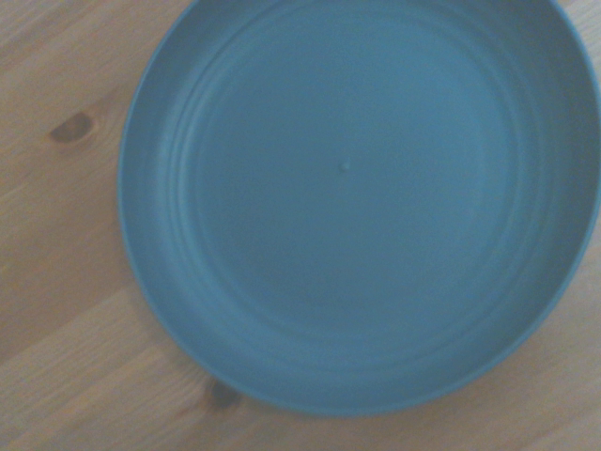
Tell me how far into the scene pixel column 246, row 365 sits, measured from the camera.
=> Estimated at 9.7 inches.
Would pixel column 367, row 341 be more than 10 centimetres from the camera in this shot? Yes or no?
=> Yes.
